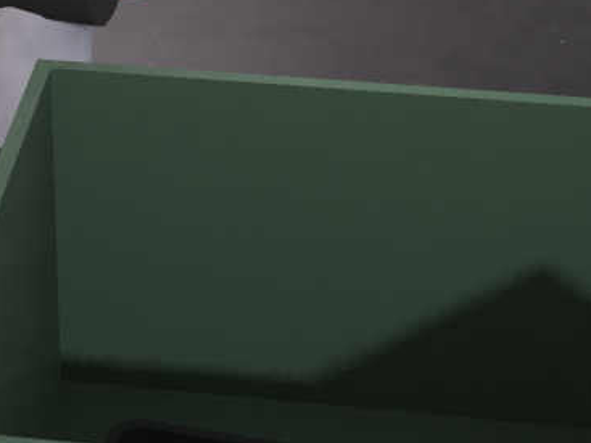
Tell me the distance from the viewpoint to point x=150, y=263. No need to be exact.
65 cm

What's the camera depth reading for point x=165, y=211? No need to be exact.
63 cm

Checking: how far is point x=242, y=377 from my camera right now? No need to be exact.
70 cm

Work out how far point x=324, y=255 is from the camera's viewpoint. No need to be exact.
64 cm

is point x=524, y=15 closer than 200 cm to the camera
yes

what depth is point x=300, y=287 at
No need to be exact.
66 cm

